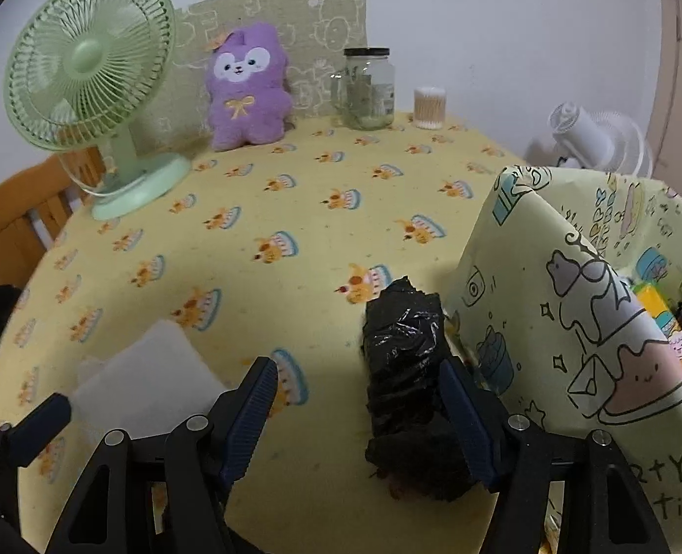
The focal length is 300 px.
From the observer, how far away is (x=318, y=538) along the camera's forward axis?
0.092 metres

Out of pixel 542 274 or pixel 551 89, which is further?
pixel 551 89

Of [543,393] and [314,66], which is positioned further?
[314,66]

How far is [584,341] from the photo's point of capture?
0.208ft

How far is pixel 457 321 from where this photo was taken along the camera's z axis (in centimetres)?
14.6

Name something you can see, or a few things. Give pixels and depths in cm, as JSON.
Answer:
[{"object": "pale green cartoon-print box", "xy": [582, 322], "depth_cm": 6.4}, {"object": "purple plush toy", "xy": [248, 91], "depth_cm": 37.7}, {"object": "white floor fan", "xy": [592, 138], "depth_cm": 42.4}]

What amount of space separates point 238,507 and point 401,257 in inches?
7.47

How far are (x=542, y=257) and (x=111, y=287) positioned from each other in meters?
0.302

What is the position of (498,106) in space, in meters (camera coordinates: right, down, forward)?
(0.356, -0.398, 0.550)

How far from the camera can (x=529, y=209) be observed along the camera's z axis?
3.26 inches

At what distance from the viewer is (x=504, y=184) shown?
0.095 meters

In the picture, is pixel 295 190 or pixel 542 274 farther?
pixel 295 190

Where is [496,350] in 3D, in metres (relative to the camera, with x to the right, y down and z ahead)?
(0.065, 0.031, 0.113)

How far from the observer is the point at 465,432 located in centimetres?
7.7

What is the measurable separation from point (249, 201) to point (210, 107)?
9.76 inches

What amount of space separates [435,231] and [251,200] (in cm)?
18.3

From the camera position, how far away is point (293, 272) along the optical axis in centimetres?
21.2

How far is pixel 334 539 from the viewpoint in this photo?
0.302 feet
